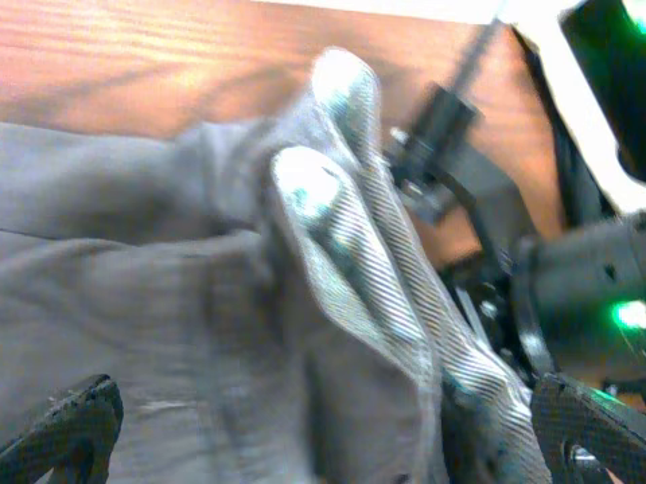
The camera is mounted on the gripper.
Need the farther of the point at (30, 421) and the point at (415, 179) from the camera.
A. the point at (30, 421) B. the point at (415, 179)
B
Need the farther of the point at (573, 39) and the point at (559, 209) from the camera.
A. the point at (559, 209) B. the point at (573, 39)
A
Need the farther of the point at (563, 121) and the point at (576, 23) from the camera.
A. the point at (563, 121) B. the point at (576, 23)
A
